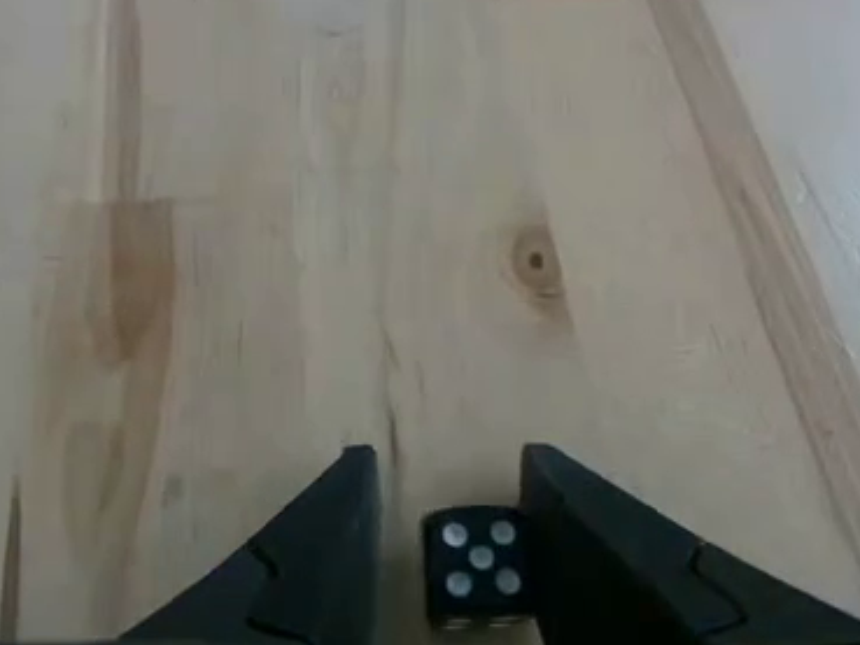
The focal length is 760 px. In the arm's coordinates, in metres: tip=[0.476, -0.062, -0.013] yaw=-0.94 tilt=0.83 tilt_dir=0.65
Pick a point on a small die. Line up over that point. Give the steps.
Small die: at (476, 576)
Where the gripper would land: (465, 495)
Gap right in the image ~ 0.000 m
Gap up in the image ~ -0.014 m
Image right, in the arm's axes = (cos(yaw), sin(yaw)) = (cos(-0.94), sin(-0.94)) = (0.590, -0.808)
Image up, in the arm's axes = (-sin(yaw), cos(yaw)) = (0.808, 0.590)
Move = gap right * image right + gap up * image up = 0.000 * (0.590, -0.808) + (-0.014) * (0.808, 0.590) = (-0.011, -0.008) m
Goal = tip + move = (0.476, -0.062) + (-0.011, -0.008) = (0.465, -0.070) m
Length of the move = sqrt((-0.011)**2 + (-0.008)**2) = 0.014 m
Already lined up (within 0.02 m)? 0.014 < 0.02, so yes
